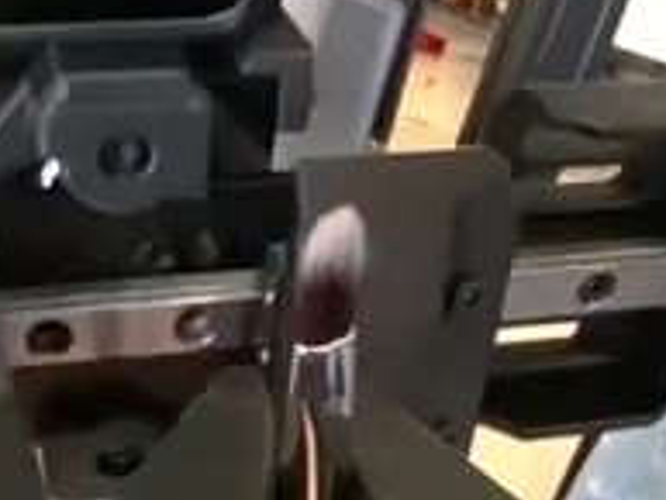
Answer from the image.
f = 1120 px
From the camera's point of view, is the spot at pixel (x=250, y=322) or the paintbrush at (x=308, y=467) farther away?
The spot at pixel (x=250, y=322).
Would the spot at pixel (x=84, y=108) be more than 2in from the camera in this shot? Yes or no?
Yes.
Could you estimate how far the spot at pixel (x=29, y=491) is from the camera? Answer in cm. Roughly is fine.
11cm.
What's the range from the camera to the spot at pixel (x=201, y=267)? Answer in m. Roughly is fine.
0.16m.
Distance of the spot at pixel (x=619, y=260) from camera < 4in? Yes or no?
No.
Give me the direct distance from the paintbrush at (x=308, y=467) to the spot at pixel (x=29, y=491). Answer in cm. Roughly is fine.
4cm.
